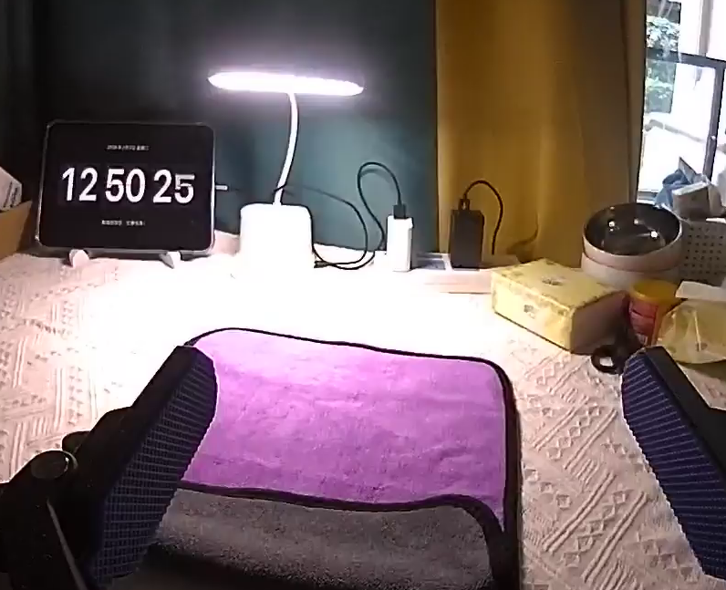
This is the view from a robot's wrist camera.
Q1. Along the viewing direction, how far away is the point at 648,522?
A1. 0.324 meters from the camera.

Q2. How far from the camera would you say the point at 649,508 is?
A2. I'd estimate 0.336 meters.

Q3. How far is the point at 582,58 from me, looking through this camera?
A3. Depth: 0.583 meters.

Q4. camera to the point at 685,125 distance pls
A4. Roughly 2.226 meters from the viewpoint.

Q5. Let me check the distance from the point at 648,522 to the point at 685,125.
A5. The distance is about 2.487 meters.

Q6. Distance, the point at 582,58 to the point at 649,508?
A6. About 0.501 meters apart.

